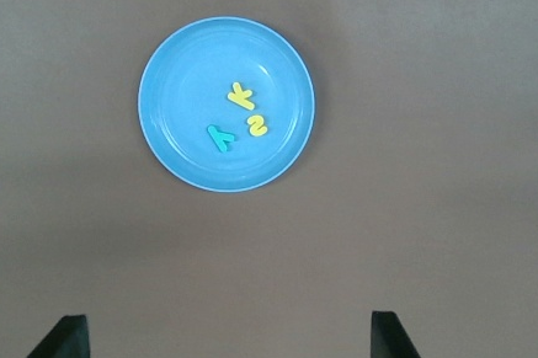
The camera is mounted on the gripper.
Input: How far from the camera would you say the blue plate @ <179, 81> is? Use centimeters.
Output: The depth is 54.6 cm.
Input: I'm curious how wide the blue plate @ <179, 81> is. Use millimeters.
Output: About 199 mm, judging by the image.
